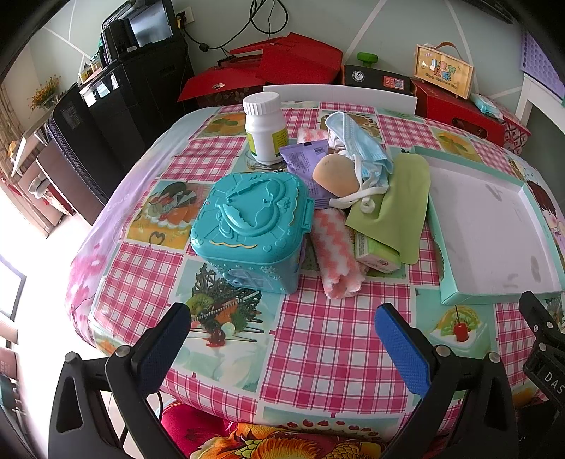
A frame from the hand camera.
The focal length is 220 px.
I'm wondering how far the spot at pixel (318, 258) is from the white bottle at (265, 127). 179 mm.
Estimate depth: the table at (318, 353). 157 mm.
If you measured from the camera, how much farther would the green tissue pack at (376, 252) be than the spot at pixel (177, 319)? 78 mm.
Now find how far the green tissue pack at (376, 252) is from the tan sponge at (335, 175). 80 mm.
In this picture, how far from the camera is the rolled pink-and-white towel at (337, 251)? 177 mm.
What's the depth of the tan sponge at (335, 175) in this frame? 190 mm.
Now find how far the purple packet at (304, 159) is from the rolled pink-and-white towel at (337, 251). 120 mm.
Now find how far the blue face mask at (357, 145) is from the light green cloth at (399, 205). 71 mm.
